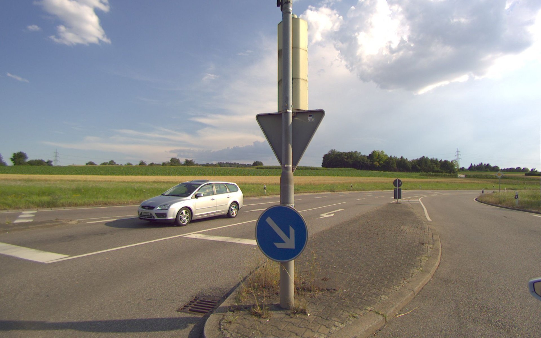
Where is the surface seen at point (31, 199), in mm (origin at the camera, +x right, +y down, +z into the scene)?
(-11749, 1353, 13524)

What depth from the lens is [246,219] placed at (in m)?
10.5

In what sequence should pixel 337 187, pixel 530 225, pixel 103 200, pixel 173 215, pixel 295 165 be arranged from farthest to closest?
pixel 337 187
pixel 103 200
pixel 530 225
pixel 173 215
pixel 295 165

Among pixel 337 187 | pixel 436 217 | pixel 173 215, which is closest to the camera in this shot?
pixel 173 215

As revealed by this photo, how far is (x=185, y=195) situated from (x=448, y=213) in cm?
1231

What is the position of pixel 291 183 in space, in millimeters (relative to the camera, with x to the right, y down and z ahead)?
(210, 131, 3070)

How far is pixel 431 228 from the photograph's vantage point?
862 cm

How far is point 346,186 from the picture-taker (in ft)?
138

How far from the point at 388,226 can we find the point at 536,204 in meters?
15.1

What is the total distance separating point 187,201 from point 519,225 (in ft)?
39.4

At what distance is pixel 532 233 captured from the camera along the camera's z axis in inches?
331

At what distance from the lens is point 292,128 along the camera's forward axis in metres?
3.25

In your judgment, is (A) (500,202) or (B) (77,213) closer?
(B) (77,213)

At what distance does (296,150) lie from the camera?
10.6 ft

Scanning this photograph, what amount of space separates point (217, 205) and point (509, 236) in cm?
937

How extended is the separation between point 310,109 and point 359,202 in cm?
1746

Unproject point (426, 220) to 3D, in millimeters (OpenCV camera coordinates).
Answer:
(5690, 1760, 10276)

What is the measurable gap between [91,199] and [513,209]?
24435 mm

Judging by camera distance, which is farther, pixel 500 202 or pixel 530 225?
pixel 500 202

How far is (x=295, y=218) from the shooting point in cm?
1081

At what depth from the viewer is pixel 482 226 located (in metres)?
9.57

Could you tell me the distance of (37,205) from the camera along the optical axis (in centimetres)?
1334

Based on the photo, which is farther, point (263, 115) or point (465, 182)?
point (465, 182)
